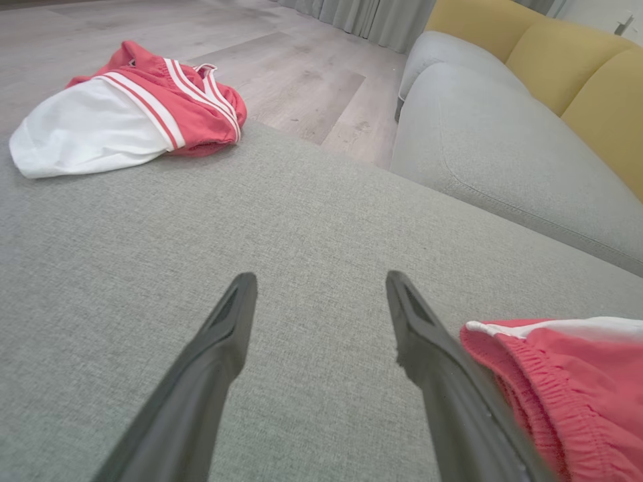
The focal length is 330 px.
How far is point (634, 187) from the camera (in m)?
0.849
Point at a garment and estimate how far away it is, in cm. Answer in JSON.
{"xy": [151, 108], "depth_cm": 27.5}
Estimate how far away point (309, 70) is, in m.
1.859
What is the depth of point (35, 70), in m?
1.034
